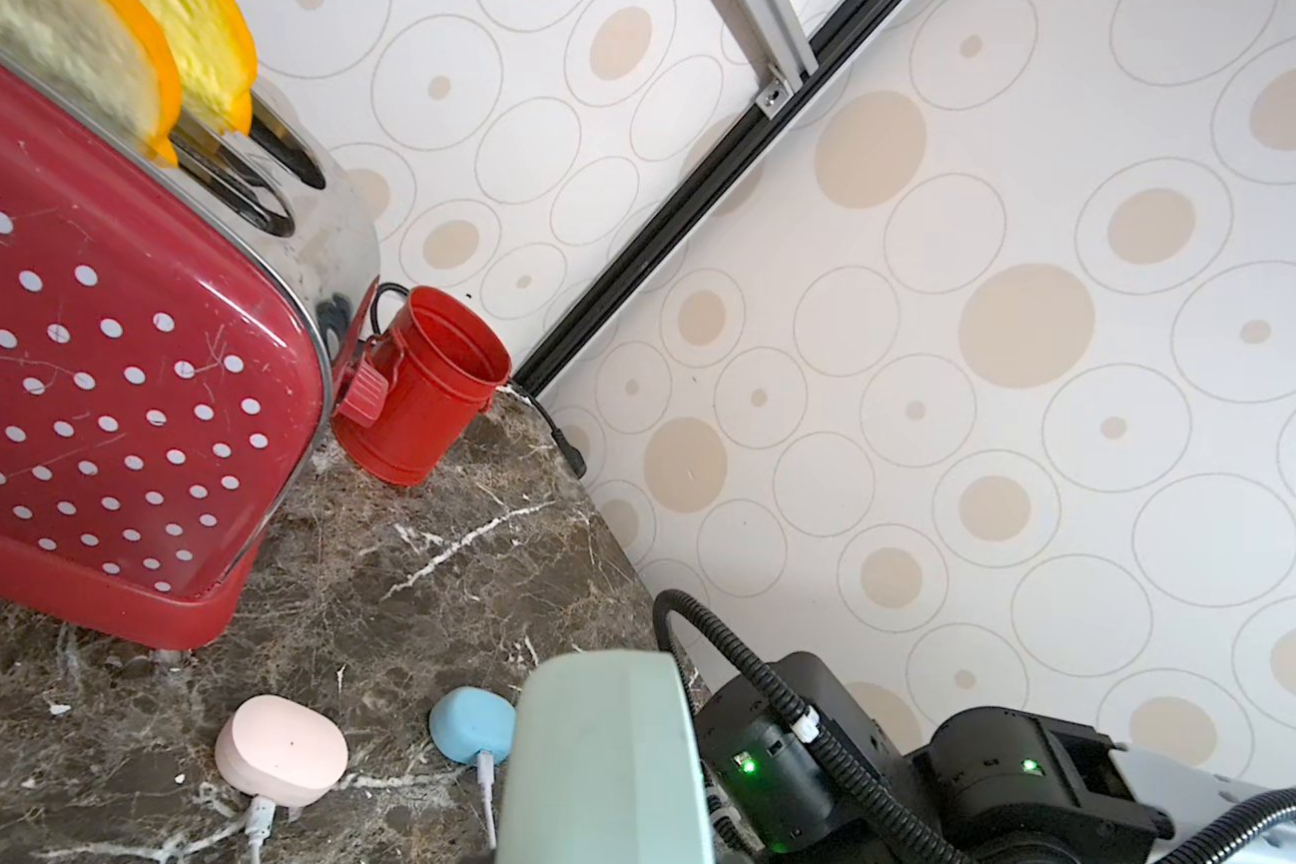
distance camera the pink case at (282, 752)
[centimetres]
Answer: 32.0 centimetres
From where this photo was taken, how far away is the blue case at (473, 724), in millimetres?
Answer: 416 millimetres
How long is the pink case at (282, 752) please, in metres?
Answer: 0.059 metres
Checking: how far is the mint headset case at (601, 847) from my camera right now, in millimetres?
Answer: 78 millimetres
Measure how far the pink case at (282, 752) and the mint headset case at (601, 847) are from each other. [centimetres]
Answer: 29.4 centimetres
